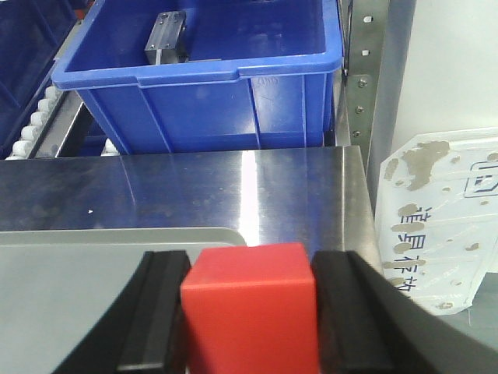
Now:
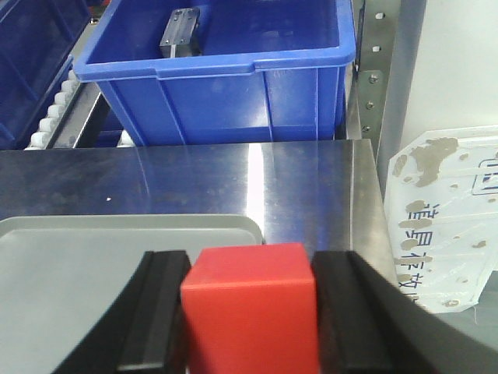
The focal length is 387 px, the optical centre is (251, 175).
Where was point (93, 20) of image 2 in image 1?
[79, 23]
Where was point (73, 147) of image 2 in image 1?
[55, 156]
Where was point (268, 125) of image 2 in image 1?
[255, 131]
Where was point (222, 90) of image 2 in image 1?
[207, 98]
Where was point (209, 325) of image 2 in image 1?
moved
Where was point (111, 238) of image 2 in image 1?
[92, 253]
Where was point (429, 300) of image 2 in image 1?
[422, 303]
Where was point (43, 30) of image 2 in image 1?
[25, 36]
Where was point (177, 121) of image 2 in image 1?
[162, 129]
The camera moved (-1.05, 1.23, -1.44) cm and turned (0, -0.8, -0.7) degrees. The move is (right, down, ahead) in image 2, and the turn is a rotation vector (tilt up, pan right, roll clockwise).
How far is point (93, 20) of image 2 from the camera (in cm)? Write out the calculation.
Same point in image 1: (79, 23)
Lens distortion: small
Corrected for the turn = (79, 23) rotated by (0, 0.8, 0.7) degrees = (87, 22)
Parallax in x = 87 - 93 = -6 px, too small to triangulate
Depth ≈ 94.3 cm
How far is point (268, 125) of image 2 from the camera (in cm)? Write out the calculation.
Same point in image 1: (255, 131)
Lens distortion: small
Corrected for the turn = (255, 131) rotated by (0, 0.8, 0.7) degrees = (261, 131)
Parallax in x = 261 - 268 = -7 px, too small to triangulate
Depth ≈ 55.7 cm
